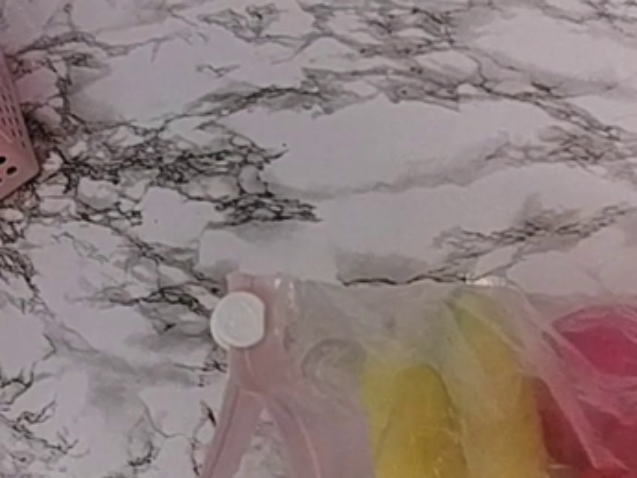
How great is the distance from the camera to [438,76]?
428 mm

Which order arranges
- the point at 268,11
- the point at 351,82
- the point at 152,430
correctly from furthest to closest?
the point at 268,11, the point at 351,82, the point at 152,430

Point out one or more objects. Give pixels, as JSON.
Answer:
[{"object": "zip-top bag", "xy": [322, 362]}, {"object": "fake food", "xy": [451, 454]}]

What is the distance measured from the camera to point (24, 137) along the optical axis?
1.476ft

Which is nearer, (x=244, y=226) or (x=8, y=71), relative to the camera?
(x=244, y=226)

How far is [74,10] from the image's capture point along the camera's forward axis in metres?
0.536

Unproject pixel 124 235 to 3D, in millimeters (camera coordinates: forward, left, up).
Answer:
(418, 131, 3)

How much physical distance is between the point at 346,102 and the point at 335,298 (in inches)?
5.73

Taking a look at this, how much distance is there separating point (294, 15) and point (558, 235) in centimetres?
26.2

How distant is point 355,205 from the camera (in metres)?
0.396

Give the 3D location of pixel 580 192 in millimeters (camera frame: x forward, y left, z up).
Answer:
(373, -163, 29)

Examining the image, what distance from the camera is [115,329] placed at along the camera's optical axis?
38.9 cm

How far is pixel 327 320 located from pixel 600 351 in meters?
0.154

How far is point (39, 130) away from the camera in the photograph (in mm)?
477

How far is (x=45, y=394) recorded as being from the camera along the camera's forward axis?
0.377 metres

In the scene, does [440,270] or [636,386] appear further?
[440,270]

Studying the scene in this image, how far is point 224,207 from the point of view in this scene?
0.413m

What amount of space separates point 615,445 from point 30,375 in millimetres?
353
